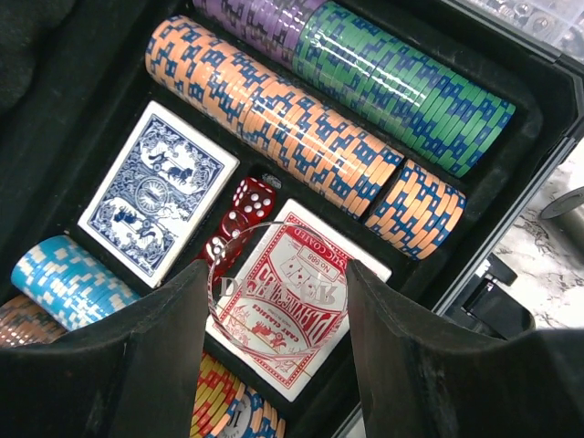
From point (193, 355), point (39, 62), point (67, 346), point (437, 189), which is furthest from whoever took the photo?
point (39, 62)

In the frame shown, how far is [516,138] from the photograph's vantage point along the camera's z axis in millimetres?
159

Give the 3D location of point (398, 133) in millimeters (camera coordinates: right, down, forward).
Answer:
(50, -42, 173)

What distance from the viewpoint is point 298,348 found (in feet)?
0.620

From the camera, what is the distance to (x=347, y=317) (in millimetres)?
183

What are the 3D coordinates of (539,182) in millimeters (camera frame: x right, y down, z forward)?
(101, -16, 146)

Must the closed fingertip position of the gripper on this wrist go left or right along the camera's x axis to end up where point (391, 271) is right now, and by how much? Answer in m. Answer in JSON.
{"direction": "right", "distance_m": 0.055}

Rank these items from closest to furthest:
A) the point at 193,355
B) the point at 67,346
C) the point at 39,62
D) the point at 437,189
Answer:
1. the point at 67,346
2. the point at 193,355
3. the point at 437,189
4. the point at 39,62

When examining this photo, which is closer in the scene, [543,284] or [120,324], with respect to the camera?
[120,324]

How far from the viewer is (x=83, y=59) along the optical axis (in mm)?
183

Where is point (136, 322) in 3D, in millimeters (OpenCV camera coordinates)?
(-37, 24, 83)

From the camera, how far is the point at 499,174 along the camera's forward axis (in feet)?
0.521

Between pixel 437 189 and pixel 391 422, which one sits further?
pixel 437 189

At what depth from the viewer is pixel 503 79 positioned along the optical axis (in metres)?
0.161

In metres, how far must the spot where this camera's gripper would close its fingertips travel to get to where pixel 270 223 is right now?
0.045

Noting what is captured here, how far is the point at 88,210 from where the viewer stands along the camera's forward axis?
0.710 ft

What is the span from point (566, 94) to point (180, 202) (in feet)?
0.630

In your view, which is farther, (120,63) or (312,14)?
(120,63)

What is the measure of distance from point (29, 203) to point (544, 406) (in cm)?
23.9

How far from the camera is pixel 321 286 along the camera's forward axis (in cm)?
18.4

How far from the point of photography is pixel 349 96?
174mm

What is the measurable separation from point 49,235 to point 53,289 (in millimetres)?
36

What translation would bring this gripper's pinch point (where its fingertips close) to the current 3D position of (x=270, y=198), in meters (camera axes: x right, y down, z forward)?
(-0.007, -0.032, 0.046)

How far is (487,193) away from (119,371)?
0.156 meters

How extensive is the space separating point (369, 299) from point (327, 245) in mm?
86

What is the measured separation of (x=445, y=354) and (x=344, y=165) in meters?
0.125

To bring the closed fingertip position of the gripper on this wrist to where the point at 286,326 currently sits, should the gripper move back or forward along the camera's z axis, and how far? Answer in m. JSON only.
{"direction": "forward", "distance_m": 0.040}
